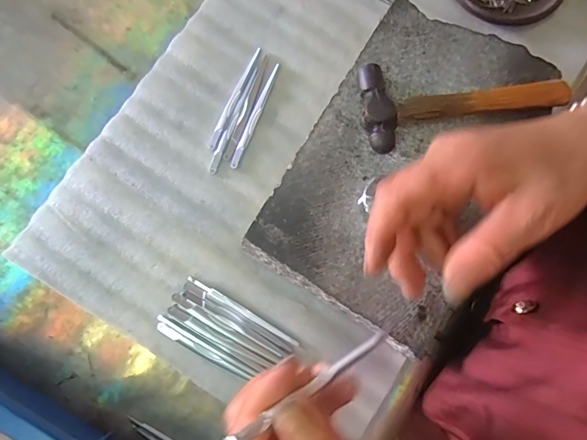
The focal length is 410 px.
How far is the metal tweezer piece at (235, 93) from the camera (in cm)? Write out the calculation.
Edges: (261, 47), (209, 148)
True span across the view: about 10.0 cm
Span in the image = sqrt((261 - 209)^2 + (148 - 47)^2) = 114 px
Distance = focal length * true span / span in the image = 410 * 10.0 / 114 = 36.0 cm
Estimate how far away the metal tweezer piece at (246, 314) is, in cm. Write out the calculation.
Edges: (187, 279), (297, 346)
True span across the view: about 10.5 cm
Span in the image = sqrt((297 - 187)^2 + (346 - 279)^2) = 129 px
Distance = focal length * true span / span in the image = 410 * 10.5 / 129 = 33.4 cm
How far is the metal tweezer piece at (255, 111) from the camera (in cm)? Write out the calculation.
Edges: (279, 63), (231, 168)
True span across the view: about 10.1 cm
Span in the image = sqrt((279 - 231)^2 + (168 - 63)^2) = 115 px
Distance = focal length * true span / span in the image = 410 * 10.1 / 115 = 36.0 cm
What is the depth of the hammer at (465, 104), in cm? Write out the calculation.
Edges: (357, 81), (569, 100)
True span across the view: about 15.6 cm
Span in the image = sqrt((569 - 357)^2 + (100 - 81)^2) = 213 px
Distance = focal length * true span / span in the image = 410 * 15.6 / 213 = 30.0 cm
